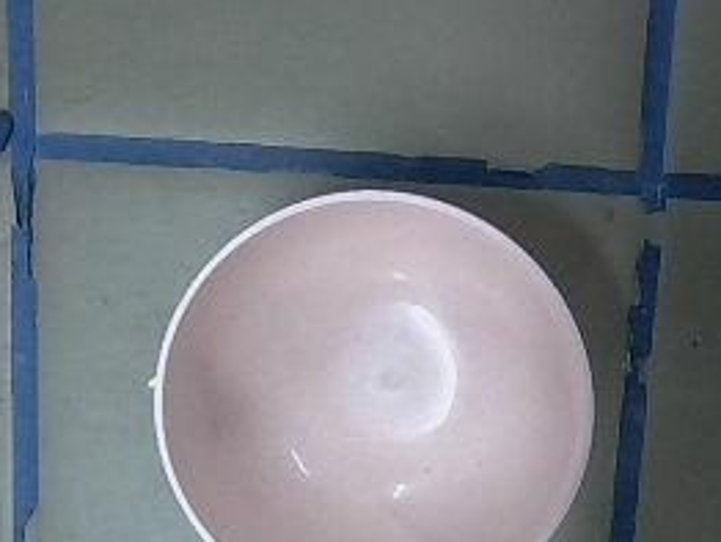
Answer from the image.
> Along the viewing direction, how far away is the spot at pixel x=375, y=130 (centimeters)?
That's 49.2 cm.
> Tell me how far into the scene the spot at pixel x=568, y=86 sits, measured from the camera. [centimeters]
It's about 48.3 cm away.
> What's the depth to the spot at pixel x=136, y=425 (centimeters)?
About 51.1 cm from the camera.
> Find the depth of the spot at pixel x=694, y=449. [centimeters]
Roughly 48.9 cm.
